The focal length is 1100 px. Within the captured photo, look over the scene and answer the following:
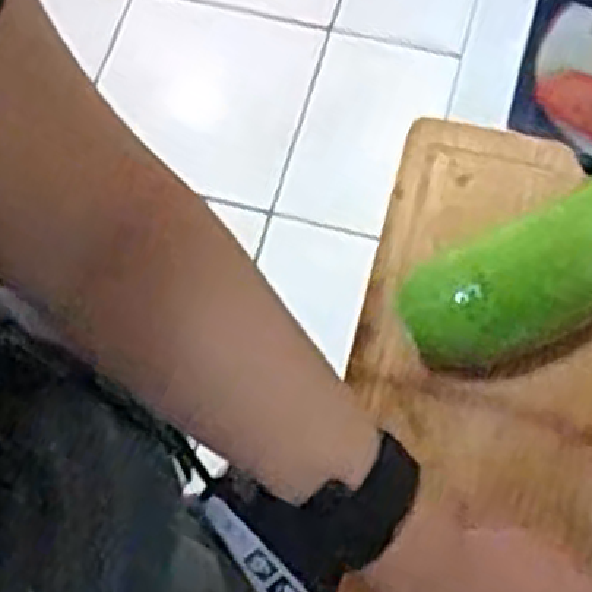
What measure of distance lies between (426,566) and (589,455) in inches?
6.45

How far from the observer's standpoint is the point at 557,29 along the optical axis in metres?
0.582

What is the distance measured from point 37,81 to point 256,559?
0.775 feet

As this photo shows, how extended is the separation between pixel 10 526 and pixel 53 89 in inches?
7.43

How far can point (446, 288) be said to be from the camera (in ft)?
1.859

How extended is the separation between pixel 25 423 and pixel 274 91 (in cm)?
134.6

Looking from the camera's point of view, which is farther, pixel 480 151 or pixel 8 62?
pixel 480 151

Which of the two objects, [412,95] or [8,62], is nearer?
[8,62]

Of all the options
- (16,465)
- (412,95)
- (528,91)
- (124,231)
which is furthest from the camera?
(412,95)

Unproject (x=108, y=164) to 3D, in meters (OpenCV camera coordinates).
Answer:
(-0.067, -0.047, 0.390)

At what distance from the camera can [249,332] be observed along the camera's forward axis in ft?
1.418

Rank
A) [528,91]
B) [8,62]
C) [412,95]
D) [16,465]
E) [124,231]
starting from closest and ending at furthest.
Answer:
1. [8,62]
2. [124,231]
3. [16,465]
4. [528,91]
5. [412,95]

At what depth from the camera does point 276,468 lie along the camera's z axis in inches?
17.74

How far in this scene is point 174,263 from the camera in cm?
41.6

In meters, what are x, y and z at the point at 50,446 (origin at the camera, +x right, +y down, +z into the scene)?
(-0.104, 0.064, 0.475)

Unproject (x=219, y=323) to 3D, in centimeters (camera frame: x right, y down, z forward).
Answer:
(-2.9, 1.1, 42.9)

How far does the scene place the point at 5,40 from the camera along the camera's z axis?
13.32 inches

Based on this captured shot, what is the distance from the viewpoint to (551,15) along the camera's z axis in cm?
57.6

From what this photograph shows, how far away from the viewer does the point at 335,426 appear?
0.444 metres

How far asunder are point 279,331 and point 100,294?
0.071 meters

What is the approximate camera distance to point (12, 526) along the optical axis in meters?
0.455

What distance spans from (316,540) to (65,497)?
109 millimetres

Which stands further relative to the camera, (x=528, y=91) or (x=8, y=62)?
(x=528, y=91)
